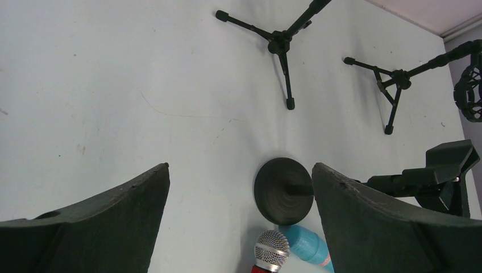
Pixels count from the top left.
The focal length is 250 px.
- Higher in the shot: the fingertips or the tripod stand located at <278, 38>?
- The tripod stand located at <278, 38>.
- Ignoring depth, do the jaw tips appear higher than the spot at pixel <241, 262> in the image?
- Yes.
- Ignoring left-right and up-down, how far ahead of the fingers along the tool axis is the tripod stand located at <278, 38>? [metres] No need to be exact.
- 0.33 meters.
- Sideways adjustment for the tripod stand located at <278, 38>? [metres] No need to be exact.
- 0.07 meters to the right.
